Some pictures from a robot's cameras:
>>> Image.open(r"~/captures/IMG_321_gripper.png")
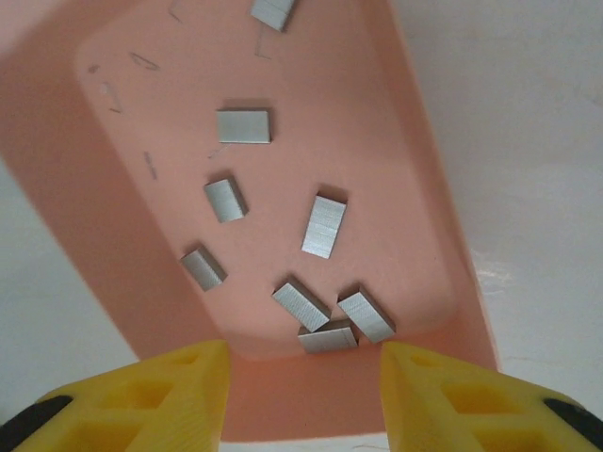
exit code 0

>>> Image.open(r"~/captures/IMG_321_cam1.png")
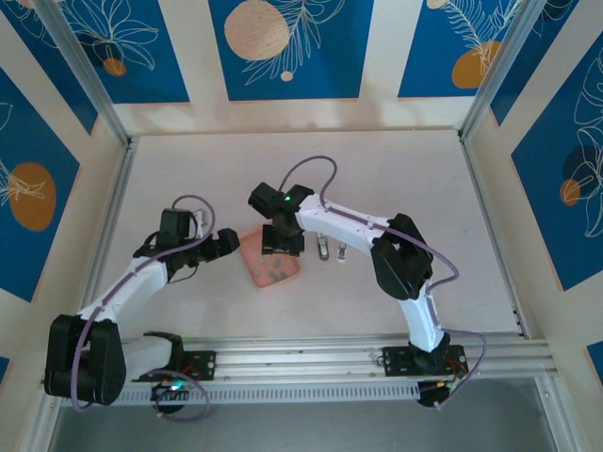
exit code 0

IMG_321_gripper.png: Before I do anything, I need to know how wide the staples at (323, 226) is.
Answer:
The staples at (323, 226) is roughly 0.5 inches across.
